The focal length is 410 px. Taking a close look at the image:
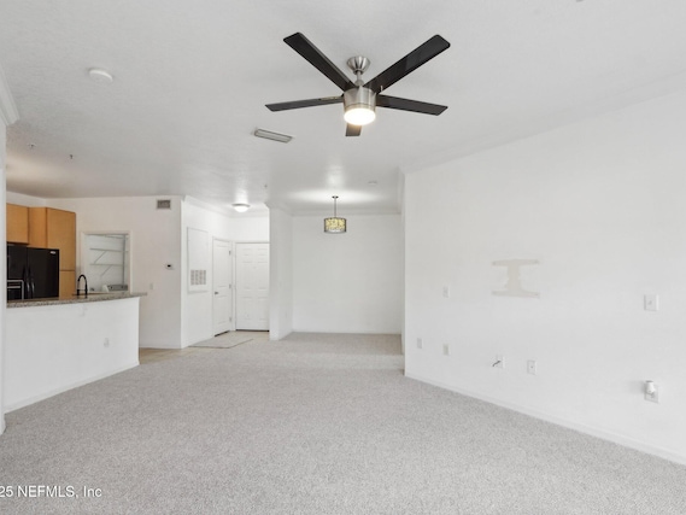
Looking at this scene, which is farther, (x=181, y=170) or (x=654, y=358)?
(x=181, y=170)

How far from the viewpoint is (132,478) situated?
257cm

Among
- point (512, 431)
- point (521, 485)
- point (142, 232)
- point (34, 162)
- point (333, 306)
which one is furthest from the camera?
point (333, 306)

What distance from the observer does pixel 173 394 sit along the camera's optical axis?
431cm

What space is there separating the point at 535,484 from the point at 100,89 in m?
3.94

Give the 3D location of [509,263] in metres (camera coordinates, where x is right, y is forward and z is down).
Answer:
(1.59, 3.87, 0.06)

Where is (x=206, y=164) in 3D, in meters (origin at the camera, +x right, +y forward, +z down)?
(-1.66, 5.06, -1.13)

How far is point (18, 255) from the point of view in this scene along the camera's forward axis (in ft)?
18.6

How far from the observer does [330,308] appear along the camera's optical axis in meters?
8.78

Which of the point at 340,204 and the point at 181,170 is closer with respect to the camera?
the point at 181,170

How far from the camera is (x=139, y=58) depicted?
259 cm

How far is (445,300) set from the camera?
4.59 metres

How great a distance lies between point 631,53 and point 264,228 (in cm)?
778

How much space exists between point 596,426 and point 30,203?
8483 mm

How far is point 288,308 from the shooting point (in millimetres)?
8599

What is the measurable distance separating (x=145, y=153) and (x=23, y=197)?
376 centimetres

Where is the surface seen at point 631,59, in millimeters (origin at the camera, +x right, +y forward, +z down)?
(1794, 2504, -1231)

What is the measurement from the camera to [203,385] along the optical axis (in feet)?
15.3

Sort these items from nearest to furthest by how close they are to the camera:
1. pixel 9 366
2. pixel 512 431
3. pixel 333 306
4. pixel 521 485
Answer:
pixel 521 485
pixel 512 431
pixel 9 366
pixel 333 306

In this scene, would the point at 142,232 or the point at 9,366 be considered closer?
the point at 9,366

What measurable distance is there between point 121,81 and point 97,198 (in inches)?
201

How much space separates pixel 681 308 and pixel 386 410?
7.91 feet

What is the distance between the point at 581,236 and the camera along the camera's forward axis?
3287 millimetres
